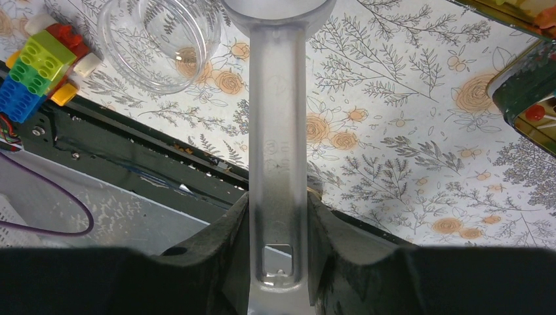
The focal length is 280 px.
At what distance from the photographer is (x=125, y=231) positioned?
1.875 ft

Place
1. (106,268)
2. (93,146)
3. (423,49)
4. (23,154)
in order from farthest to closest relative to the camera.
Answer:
(23,154) → (93,146) → (423,49) → (106,268)

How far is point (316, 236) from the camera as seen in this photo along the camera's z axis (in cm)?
8.5

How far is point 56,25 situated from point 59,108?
5.38 inches

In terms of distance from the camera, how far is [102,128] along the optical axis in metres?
0.38

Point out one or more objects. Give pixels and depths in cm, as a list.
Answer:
- jar (160, 39): 28.5 cm
- scoop (278, 131): 12.5 cm

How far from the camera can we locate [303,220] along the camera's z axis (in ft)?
0.41

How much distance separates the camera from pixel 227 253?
2.73 inches

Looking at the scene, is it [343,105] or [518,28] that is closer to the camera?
[518,28]

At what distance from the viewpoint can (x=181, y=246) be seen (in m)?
0.08

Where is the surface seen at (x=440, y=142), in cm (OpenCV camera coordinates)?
(18.1, -2.1, 31.9)

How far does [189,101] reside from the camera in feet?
1.09

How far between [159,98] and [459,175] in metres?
0.38

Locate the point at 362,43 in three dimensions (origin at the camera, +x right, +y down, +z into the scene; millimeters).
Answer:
(75, -107, 259)

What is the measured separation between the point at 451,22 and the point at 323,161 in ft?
0.64

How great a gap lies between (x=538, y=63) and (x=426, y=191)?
0.625ft

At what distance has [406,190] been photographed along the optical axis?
0.38m

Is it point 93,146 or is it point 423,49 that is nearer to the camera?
point 423,49
